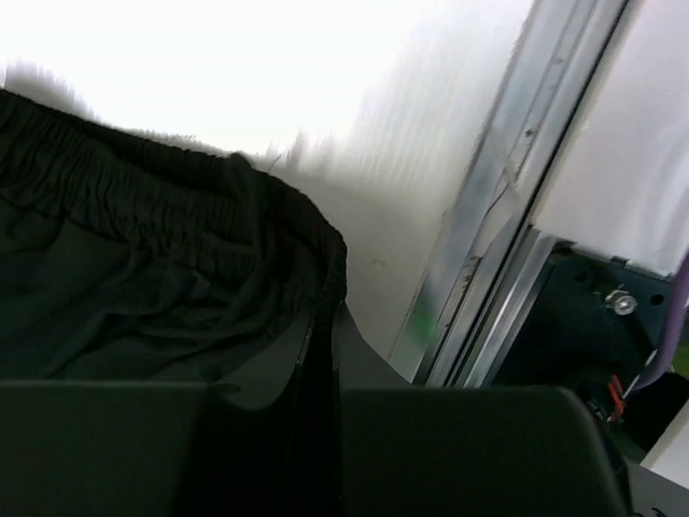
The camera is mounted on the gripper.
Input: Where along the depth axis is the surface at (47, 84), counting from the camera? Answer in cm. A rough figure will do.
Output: 19
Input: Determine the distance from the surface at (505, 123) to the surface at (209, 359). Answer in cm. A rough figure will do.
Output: 19
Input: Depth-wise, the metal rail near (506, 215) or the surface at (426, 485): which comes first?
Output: surface at (426, 485)
